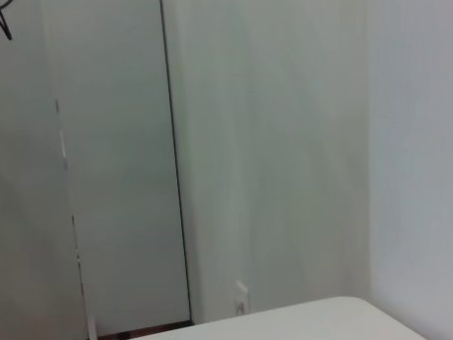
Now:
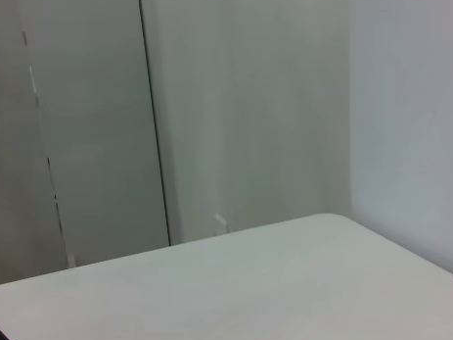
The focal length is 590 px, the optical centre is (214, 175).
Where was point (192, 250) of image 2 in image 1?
[209, 330]
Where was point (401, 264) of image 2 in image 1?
out of view
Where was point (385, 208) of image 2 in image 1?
[404, 293]
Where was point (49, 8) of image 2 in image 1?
[81, 78]
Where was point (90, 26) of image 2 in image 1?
[119, 95]
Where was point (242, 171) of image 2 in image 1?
[263, 241]
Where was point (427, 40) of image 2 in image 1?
[440, 134]
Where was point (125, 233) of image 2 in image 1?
[146, 297]
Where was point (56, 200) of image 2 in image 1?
[79, 262]
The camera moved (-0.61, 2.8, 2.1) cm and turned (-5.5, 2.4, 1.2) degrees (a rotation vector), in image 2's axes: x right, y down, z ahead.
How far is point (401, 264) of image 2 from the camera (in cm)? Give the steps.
Match in image 1: out of view, so can't triangulate
Depth ≈ 65.4 cm
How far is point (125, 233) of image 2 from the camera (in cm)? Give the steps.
Match in image 1: (146, 297)
Lens distortion: small
Corrected for the turn = (146, 297) rotated by (5.5, -2.4, -1.2) degrees = (124, 241)
Disparity in y = 241 − 233 = 8 px, too small to triangulate
Depth ≈ 215.6 cm
